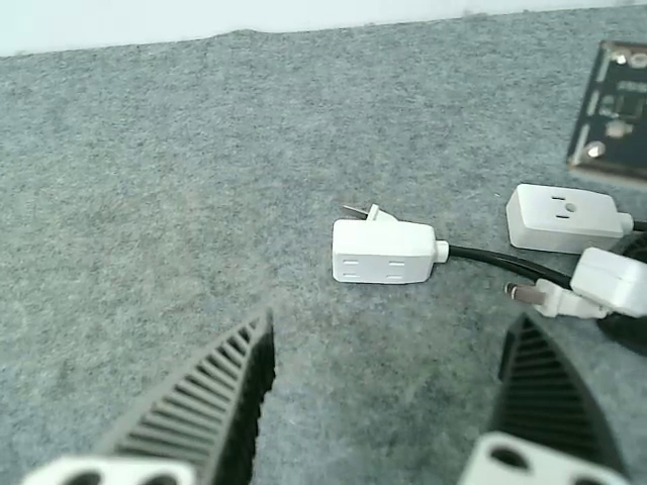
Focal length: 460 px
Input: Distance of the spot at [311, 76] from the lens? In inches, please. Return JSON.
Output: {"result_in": 13.8}
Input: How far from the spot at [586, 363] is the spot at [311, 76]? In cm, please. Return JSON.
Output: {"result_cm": 26.3}
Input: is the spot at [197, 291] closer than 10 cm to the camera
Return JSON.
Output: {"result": false}
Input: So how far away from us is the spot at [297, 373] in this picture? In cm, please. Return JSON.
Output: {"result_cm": 21.7}
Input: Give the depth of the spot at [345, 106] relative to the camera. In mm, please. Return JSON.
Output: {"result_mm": 327}
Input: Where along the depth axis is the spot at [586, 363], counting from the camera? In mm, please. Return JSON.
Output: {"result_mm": 210}
